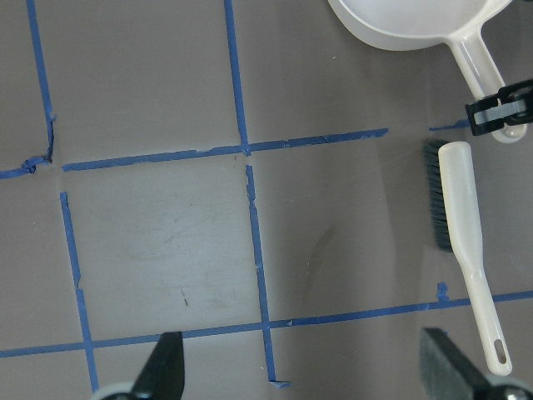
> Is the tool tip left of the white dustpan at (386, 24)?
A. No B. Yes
B.
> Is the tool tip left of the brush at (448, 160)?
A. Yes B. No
A.
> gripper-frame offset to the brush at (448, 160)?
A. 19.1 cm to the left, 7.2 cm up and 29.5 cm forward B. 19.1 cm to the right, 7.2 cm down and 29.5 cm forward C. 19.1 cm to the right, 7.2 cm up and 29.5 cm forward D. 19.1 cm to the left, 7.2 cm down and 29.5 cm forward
C.
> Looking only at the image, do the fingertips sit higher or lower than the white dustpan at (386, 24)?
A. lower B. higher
A.
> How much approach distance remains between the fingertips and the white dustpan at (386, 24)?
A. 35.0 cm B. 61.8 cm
A.
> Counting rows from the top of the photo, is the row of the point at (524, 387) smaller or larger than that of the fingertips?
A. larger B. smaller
A.
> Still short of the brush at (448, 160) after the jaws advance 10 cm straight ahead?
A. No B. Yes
B.
